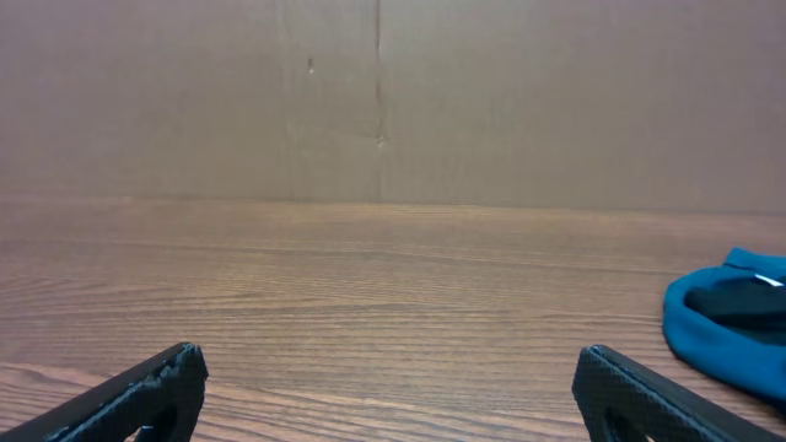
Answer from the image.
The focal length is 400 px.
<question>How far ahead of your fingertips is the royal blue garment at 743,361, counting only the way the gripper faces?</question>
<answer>Approx. 15.7 cm.</answer>
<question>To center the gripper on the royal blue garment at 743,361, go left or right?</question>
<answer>Right.</answer>
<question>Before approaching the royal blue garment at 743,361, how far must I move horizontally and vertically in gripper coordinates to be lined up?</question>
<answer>26.6 cm to the right, then 15.0 cm down.</answer>
